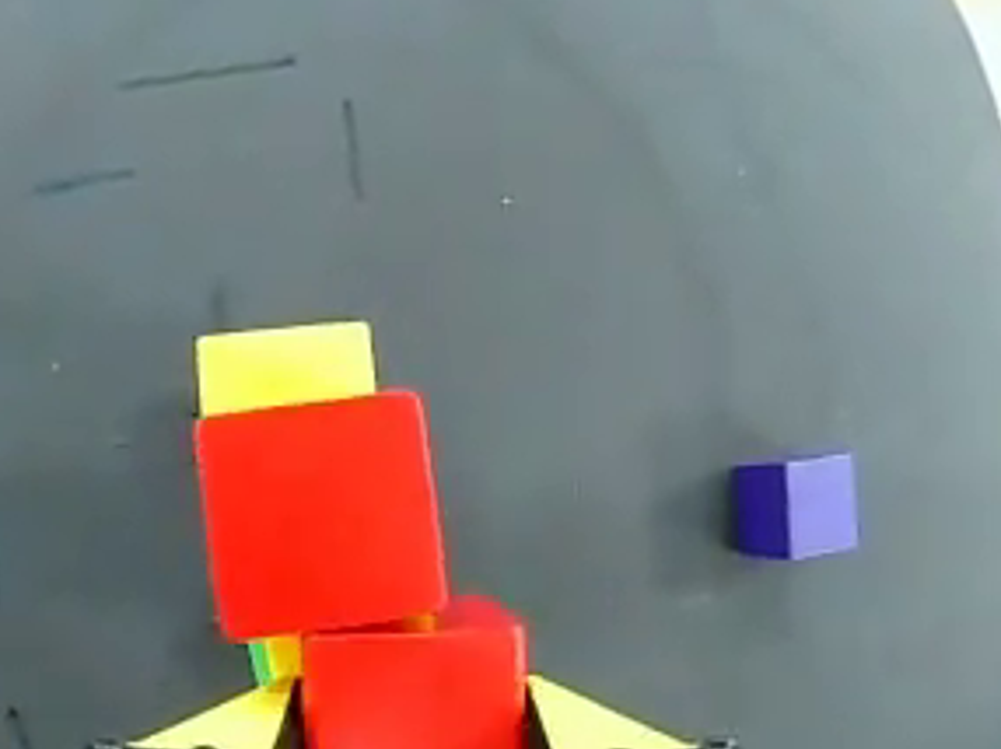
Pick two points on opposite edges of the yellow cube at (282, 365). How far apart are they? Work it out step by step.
Physical size ≈ 3.0 cm
Opposite edges: (198, 378), (371, 353)
Apparent size = √((371 − 198)² + (378 − 353)²) = 175 px
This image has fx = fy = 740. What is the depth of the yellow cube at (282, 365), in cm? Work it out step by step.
Distance from the camera = focal length × physical size ÷ apparent size = 740 × 3.0 ÷ 175 = 12.7 cm
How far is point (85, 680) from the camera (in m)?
0.20
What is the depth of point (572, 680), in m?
0.21
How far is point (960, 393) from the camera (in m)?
0.25
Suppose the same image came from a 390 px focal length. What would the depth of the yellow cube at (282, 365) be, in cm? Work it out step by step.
Distance from the camera = focal length × physical size ÷ apparent size = 390 × 3.0 ÷ 175 = 6.7 cm
